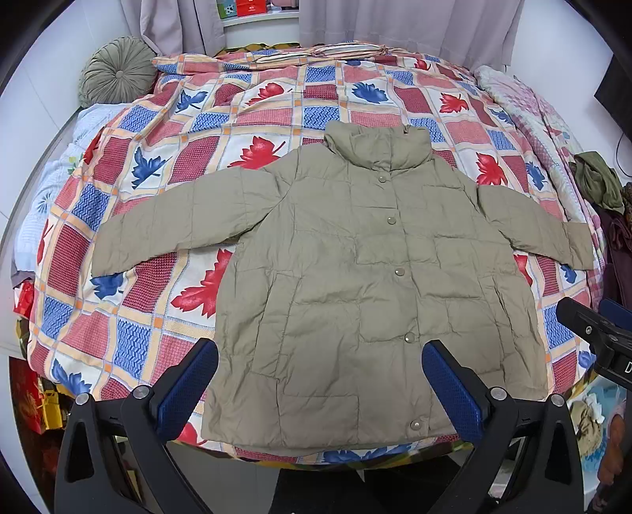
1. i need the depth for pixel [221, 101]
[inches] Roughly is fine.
Roughly 21in
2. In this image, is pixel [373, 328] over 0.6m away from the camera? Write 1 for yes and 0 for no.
0
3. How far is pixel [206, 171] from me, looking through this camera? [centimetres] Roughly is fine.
Roughly 46cm
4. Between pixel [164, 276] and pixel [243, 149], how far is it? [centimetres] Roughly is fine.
Roughly 33cm
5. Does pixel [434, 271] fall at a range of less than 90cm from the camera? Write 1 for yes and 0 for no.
1
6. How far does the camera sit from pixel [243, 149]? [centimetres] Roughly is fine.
Roughly 49cm
